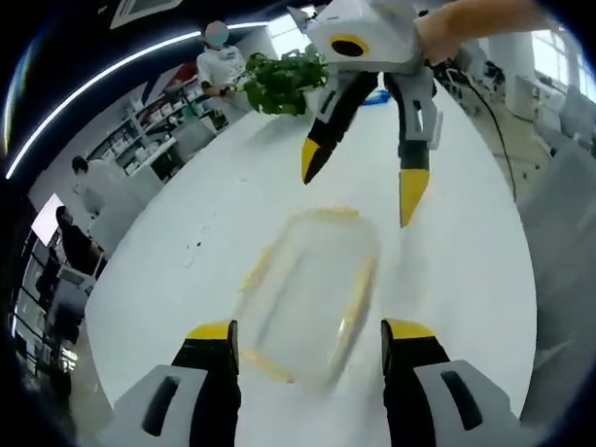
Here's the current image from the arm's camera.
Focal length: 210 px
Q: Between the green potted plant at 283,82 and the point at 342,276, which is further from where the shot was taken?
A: The green potted plant at 283,82.
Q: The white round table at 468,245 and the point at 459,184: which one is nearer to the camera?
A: The white round table at 468,245.
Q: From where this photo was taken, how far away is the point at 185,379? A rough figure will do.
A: 2 inches.
